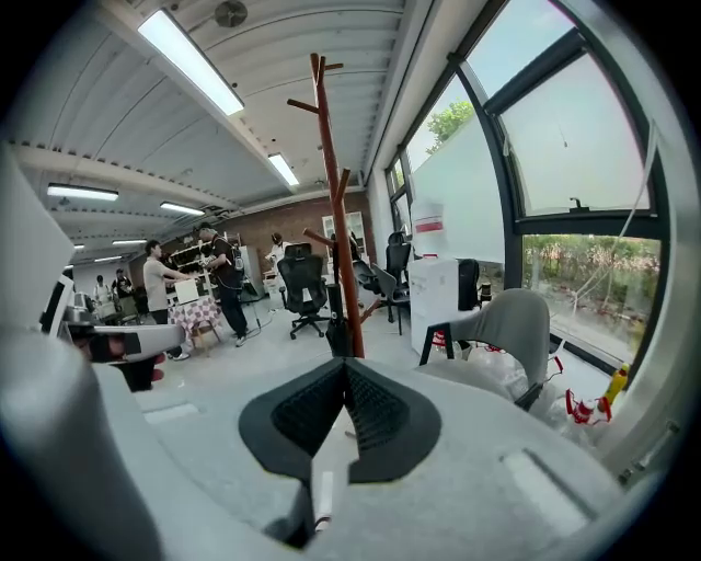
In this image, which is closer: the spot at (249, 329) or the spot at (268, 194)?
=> spot at (249, 329)
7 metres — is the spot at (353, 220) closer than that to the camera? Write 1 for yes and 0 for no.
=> 1
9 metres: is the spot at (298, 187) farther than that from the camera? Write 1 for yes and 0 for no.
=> 0
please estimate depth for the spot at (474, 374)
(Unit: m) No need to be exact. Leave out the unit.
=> 0.6
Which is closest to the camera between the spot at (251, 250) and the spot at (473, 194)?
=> spot at (473, 194)
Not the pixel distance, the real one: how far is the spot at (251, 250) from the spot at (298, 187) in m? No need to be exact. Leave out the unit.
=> 2.1
